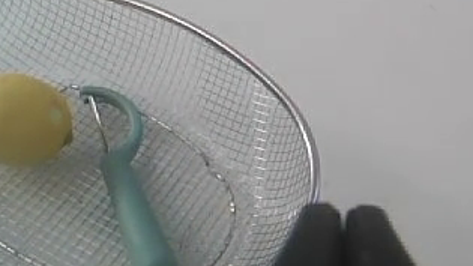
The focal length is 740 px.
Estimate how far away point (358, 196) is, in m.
0.53
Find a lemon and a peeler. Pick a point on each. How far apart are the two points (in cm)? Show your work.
Lemon: pixel (14, 116), depth ~ 45.3 cm
Peeler: pixel (147, 248), depth ~ 43.5 cm
Offset across the image ~ 11.4 cm
Depth offset = 45.3 - 43.5 = 1.8 cm
Distance = sqrt(offset across the image**2 + depth offset**2) = sqrt(11.4**2 + 1.8**2) = 11.5 cm
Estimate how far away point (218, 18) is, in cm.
62.8
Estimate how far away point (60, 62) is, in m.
0.54
